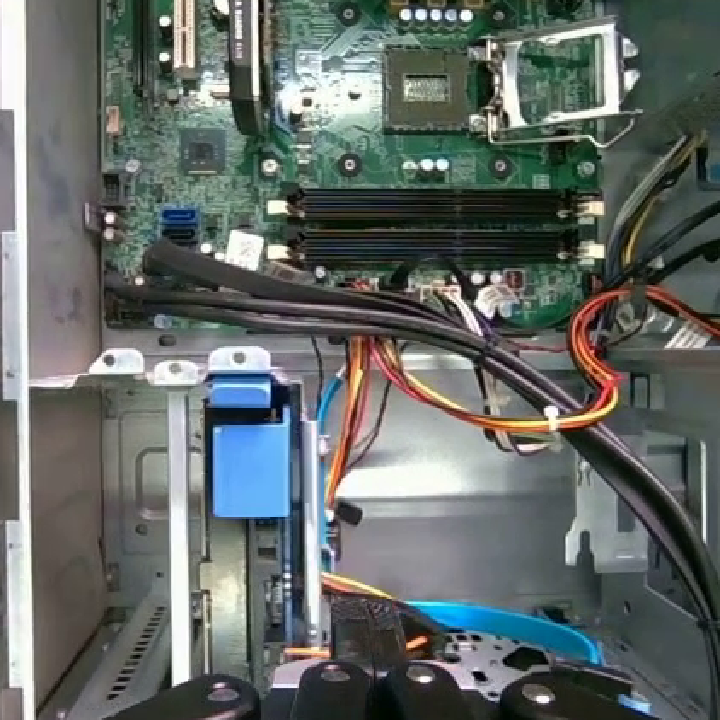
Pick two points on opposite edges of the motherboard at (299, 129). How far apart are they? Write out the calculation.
Actual size: about 23.1 cm
Endpoints: (104, 126), (577, 135)
Size in pixels = sqrt((577 - 104)^2 + (135 - 126)^2) = 473 px
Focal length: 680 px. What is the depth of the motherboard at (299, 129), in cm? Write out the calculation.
Depth = focal length * actual size / size in pixels = 680 * 23.1 / 473 = 33.2 cm
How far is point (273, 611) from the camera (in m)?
0.195
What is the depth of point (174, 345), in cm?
33.8
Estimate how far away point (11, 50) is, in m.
0.177
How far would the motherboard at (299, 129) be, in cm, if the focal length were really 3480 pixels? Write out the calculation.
Depth = focal length * actual size / size in pixels = 3480 * 23.1 / 473 = 170.0 cm
